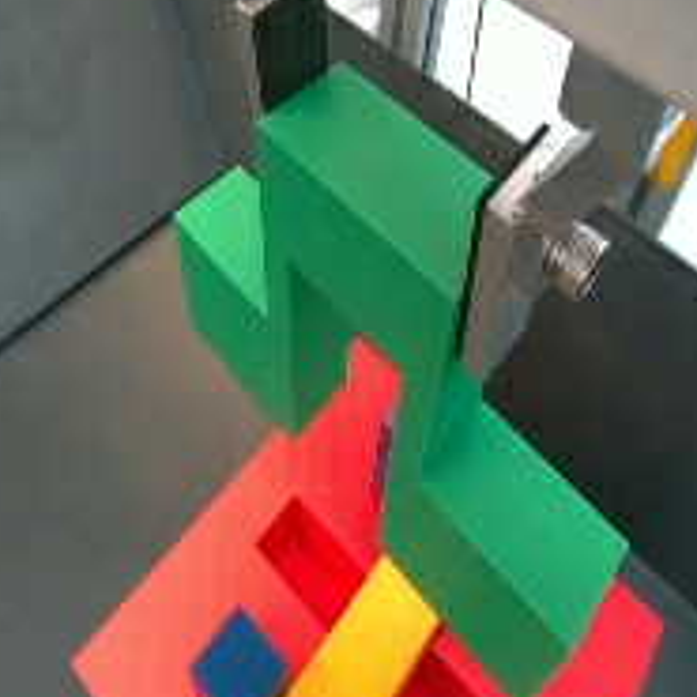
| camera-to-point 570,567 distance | 6 inches |
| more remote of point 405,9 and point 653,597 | point 405,9 |
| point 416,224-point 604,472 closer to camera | point 416,224 |
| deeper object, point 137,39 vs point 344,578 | point 137,39 |
